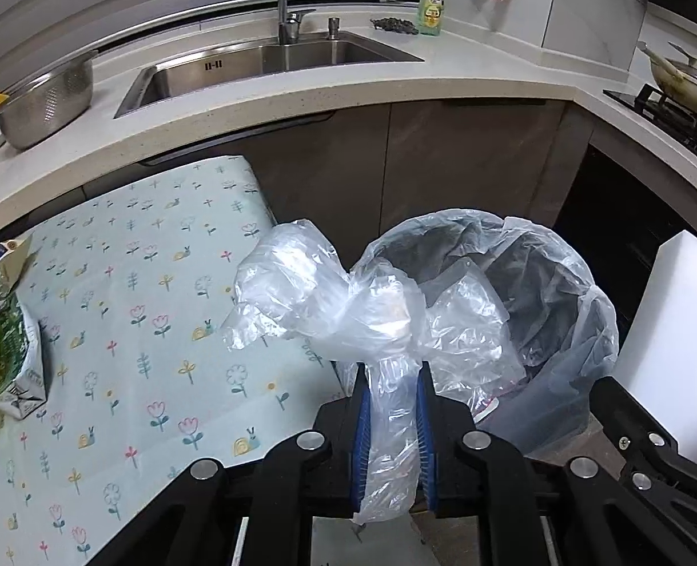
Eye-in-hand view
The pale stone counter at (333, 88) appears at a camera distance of 45.5 centimetres.
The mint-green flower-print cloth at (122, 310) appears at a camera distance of 27.1 centimetres.
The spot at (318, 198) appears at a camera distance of 60.9 centimetres.
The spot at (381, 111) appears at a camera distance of 52.7 centimetres.
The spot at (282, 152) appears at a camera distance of 51.2 centimetres.
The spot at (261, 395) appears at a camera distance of 22.4 centimetres.
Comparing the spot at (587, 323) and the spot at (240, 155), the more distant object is the spot at (240, 155).
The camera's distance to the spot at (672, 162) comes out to 45.4 centimetres.
